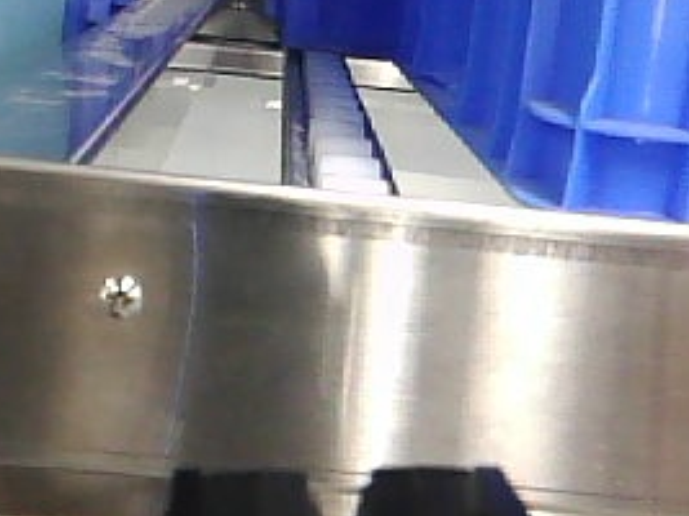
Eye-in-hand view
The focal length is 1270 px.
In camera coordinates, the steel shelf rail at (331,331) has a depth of 10.3 inches.
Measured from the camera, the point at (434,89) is 21.7 inches away.
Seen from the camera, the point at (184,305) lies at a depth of 10.3 inches.
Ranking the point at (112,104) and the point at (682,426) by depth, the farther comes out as the point at (112,104).
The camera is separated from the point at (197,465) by 10.6 inches.
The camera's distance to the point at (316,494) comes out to 10.7 inches.
